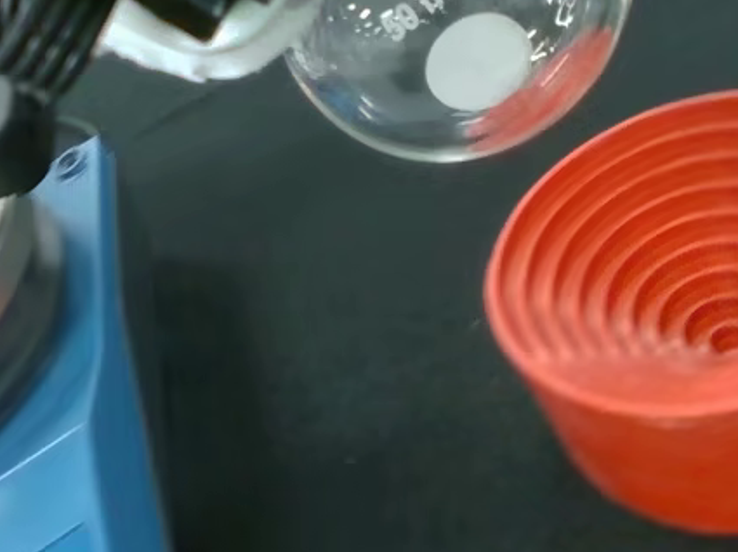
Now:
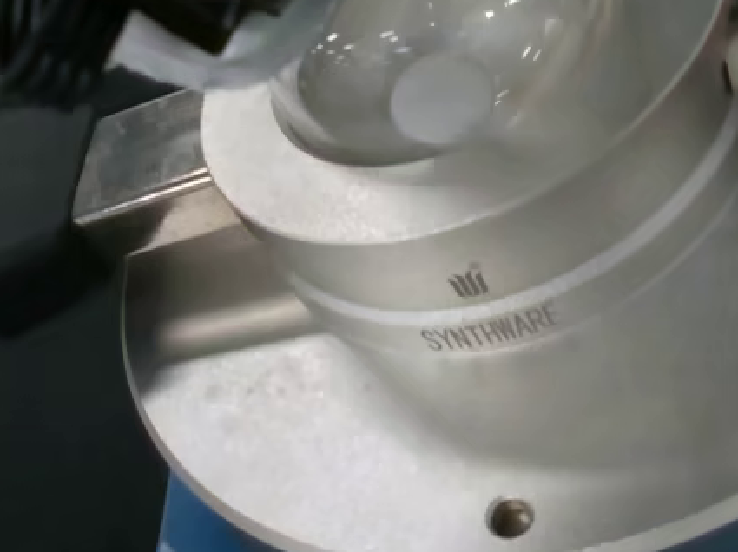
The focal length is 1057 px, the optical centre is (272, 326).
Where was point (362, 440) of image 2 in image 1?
out of view
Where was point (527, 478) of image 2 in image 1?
out of view
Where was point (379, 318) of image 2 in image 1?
out of view
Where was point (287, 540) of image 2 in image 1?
out of view
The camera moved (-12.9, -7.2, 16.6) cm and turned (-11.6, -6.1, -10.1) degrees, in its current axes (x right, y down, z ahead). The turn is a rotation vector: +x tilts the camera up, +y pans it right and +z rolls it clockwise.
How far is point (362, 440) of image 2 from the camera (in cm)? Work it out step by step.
Match in image 1: out of view, so can't triangulate
Depth ≈ 15.2 cm
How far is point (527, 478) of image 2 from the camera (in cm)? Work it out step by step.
Match in image 1: out of view, so can't triangulate
Depth ≈ 13.7 cm
